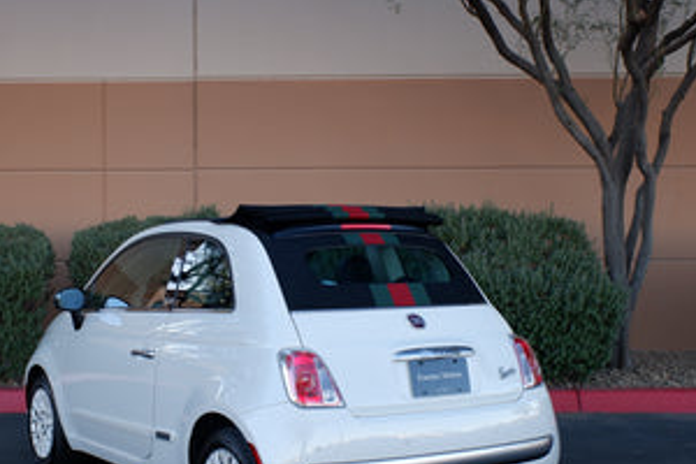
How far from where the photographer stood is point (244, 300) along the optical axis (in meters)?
4.74

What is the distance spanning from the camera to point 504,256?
355 inches

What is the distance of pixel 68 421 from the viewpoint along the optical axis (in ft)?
19.8

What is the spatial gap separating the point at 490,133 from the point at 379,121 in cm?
123

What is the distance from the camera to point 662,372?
9739 mm

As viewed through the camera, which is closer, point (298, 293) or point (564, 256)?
point (298, 293)

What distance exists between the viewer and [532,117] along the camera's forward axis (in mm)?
11602

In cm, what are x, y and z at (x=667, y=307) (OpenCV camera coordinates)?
(346, 83, 1154)

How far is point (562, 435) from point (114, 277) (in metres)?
3.50

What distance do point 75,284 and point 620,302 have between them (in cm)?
491

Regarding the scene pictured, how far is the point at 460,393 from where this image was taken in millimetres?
4672

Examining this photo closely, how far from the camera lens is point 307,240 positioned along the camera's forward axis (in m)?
4.91

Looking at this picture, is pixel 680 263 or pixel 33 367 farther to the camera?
pixel 680 263

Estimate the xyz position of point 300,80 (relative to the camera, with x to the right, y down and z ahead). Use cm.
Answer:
(-53, -168, 1149)

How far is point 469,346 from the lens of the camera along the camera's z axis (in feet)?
15.7

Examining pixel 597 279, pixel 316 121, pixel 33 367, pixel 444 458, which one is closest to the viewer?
pixel 444 458

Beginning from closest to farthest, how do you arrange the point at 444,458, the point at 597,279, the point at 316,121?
the point at 444,458 < the point at 597,279 < the point at 316,121

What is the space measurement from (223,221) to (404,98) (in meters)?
6.49

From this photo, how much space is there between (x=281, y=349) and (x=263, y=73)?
7.39 m

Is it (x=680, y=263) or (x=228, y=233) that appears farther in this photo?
(x=680, y=263)

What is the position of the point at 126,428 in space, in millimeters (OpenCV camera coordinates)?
(-1181, 1046, 5409)

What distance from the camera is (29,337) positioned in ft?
28.1

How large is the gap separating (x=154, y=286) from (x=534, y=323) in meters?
4.04
